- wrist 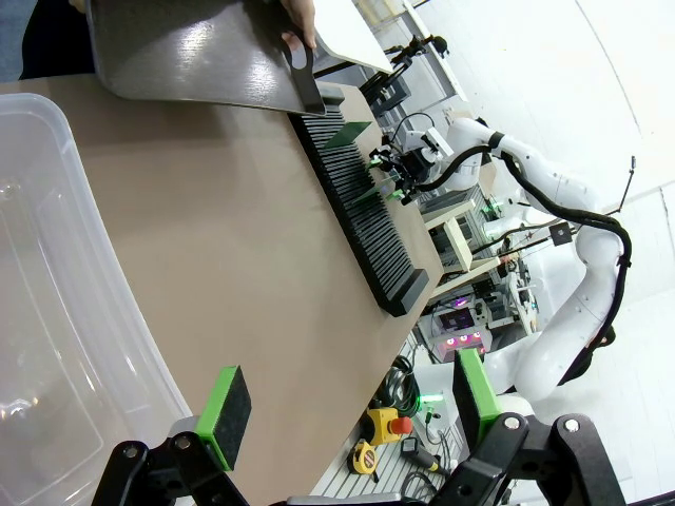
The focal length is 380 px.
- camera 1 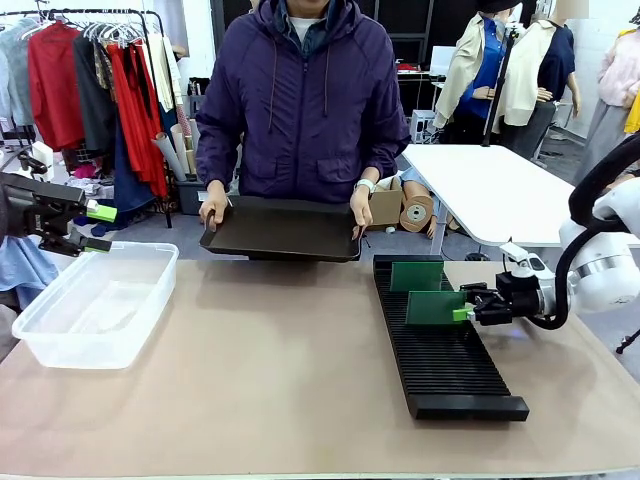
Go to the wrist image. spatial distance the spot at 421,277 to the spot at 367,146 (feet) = 1.2
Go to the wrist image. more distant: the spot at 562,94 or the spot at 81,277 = spot at 562,94
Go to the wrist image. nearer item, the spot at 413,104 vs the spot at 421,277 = spot at 421,277
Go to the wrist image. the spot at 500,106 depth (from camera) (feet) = 8.7
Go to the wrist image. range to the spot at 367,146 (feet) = 3.1
